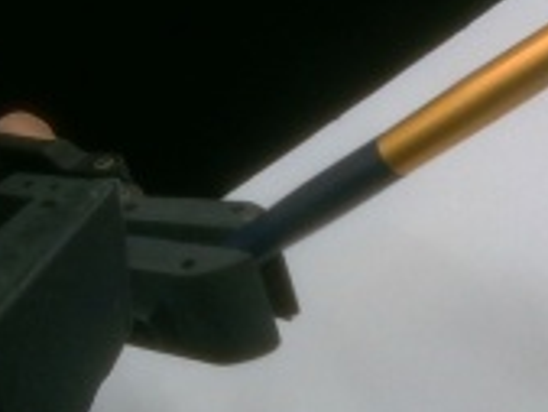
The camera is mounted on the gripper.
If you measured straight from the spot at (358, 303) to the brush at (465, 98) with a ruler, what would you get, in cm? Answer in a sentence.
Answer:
A string stretched from the spot at (358, 303) to the brush at (465, 98) would measure 26.1 cm.
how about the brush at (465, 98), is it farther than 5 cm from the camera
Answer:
Yep.
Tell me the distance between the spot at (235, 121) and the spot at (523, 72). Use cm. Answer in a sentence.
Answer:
The straight-line distance between the spot at (235, 121) and the spot at (523, 72) is 108.6 cm.
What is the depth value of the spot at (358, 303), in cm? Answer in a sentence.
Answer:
By my estimate, the spot at (358, 303) is 35.1 cm from the camera.
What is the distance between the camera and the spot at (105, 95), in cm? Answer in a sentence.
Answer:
In camera coordinates, the spot at (105, 95) has a depth of 109.2 cm.
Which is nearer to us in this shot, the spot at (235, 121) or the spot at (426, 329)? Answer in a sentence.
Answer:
Of the spot at (235, 121) and the spot at (426, 329), the camera is closer to the spot at (426, 329).
